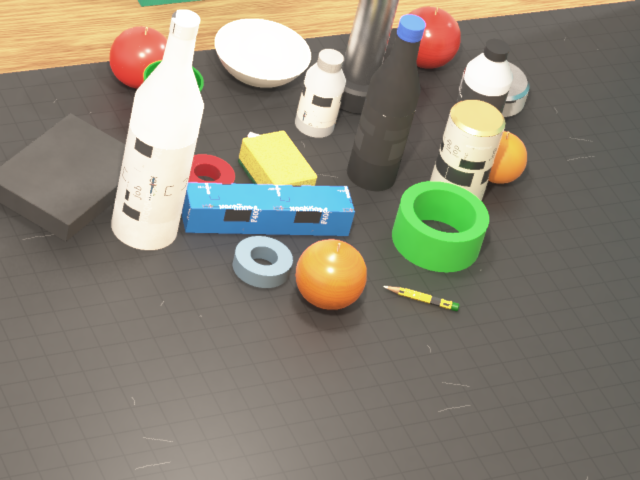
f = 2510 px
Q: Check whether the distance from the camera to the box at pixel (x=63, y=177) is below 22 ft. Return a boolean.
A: true
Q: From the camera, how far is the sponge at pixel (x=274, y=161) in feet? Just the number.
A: 9.7
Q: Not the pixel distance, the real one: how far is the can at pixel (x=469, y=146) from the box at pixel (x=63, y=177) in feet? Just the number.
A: 1.6
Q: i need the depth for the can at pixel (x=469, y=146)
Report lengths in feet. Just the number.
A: 9.6
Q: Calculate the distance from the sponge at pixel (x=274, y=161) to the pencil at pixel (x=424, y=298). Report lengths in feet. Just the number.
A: 0.8
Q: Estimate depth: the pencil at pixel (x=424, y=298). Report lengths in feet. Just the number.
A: 9.4
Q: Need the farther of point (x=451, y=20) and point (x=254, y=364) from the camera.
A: point (x=451, y=20)
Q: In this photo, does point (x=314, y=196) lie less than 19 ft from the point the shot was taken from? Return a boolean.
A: true
